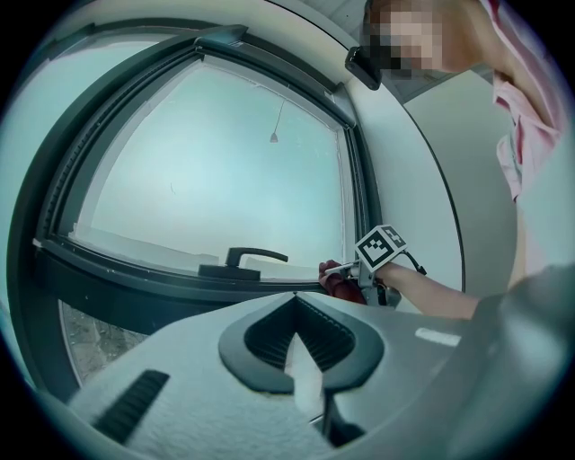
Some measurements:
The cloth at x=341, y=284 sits 29.1 cm from the camera.
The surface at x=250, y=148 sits 34.8 cm from the camera.
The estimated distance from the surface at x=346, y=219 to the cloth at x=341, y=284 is 28.3 cm.
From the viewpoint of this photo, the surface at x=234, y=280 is 22.8 cm away.
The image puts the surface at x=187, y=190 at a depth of 24.8 cm.
